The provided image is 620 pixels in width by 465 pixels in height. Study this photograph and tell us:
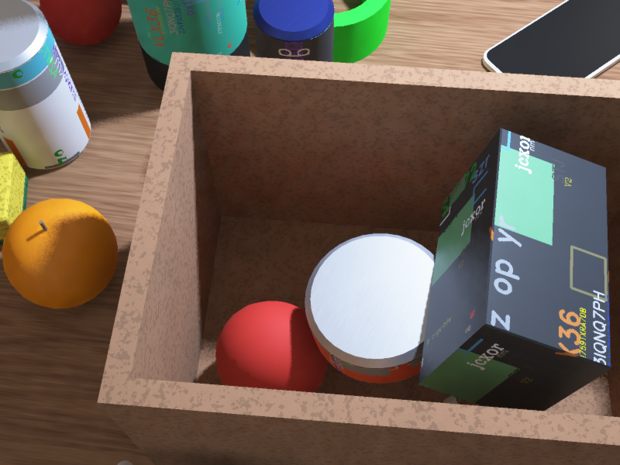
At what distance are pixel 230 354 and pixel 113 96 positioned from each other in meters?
0.275

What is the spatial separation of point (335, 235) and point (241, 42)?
174mm

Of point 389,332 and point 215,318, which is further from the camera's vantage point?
point 215,318

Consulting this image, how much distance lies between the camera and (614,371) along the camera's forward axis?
0.502 m

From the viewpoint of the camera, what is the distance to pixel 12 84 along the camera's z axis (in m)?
0.502

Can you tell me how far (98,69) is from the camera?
64.0 cm

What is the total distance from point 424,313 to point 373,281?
0.035m

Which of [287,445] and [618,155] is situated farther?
[618,155]

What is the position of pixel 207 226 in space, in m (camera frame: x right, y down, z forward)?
(-0.069, -0.004, 0.513)

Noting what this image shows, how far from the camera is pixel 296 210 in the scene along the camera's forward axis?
55.4 cm

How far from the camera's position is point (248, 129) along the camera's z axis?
470 millimetres

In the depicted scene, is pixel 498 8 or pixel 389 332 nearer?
pixel 389 332

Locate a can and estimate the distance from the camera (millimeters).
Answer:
[372,306], 435 millimeters

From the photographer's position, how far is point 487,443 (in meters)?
0.345

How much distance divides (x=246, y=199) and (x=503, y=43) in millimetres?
266

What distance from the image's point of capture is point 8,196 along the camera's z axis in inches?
21.35

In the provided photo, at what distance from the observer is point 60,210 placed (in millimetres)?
501

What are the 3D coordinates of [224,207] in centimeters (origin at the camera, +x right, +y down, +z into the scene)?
(-6.3, -1.8, 55.9)
